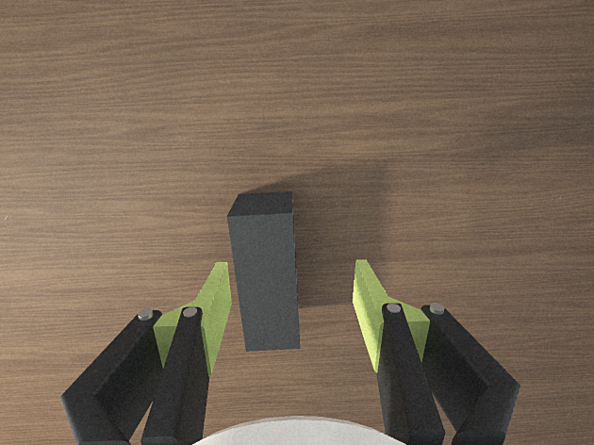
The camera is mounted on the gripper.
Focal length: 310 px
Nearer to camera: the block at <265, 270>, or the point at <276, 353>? the block at <265, 270>
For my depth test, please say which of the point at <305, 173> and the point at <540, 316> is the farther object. the point at <540, 316>
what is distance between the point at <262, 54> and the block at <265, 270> 13.7 centimetres
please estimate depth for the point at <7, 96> 20.1 centimetres
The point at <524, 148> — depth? 22.2 centimetres
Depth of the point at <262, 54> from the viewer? 19.6 centimetres
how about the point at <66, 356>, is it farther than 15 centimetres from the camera yes
